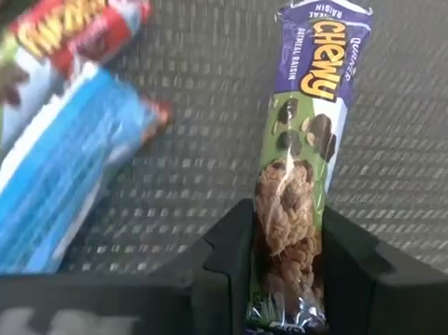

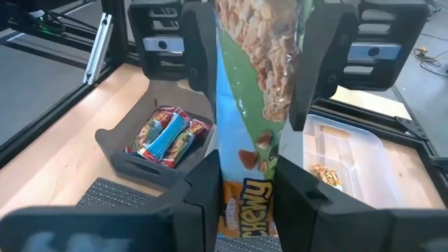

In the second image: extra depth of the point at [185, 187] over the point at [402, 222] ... 3.4cm
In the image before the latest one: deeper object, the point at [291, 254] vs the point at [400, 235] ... The point at [400, 235]
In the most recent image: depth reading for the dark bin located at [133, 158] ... 28.3cm
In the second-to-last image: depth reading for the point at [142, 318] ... 3.4cm
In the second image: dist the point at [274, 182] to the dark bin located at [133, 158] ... 23.6cm
